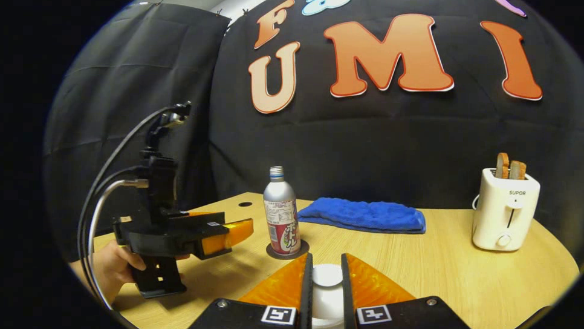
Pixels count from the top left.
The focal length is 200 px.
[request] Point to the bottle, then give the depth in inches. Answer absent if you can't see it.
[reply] (282,211), 14 inches
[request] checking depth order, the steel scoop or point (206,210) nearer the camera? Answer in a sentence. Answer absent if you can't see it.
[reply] absent
